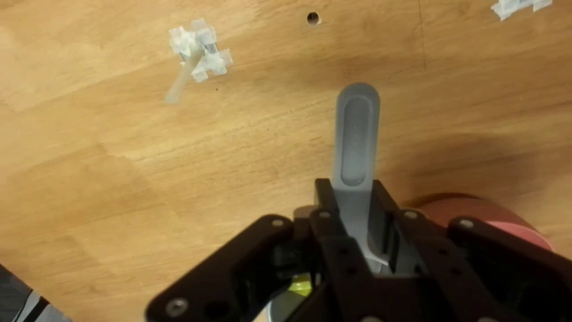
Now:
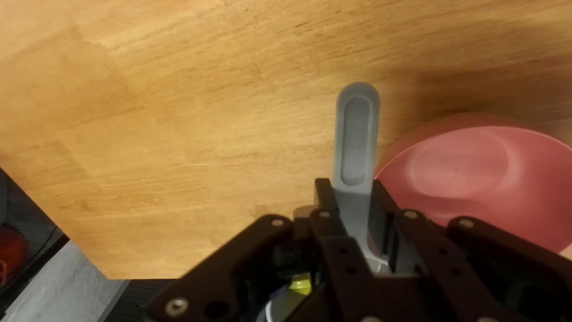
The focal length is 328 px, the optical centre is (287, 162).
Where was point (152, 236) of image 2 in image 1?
hidden
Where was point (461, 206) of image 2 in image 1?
hidden
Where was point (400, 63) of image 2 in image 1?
[397, 163]
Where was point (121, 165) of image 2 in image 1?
[136, 252]
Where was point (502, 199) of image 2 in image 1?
hidden
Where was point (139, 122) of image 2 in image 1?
[159, 216]
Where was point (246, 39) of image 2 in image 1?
[267, 150]
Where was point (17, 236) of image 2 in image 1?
out of view
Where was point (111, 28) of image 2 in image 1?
[137, 145]
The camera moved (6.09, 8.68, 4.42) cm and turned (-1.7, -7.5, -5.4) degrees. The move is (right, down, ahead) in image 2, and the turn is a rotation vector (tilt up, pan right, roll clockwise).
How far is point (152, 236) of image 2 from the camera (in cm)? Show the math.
Match in image 1: hidden, so can't triangulate
Depth by eye ≈ 50.8 cm
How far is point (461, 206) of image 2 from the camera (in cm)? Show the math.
Match in image 1: hidden, so can't triangulate
Depth by eye ≈ 34.2 cm
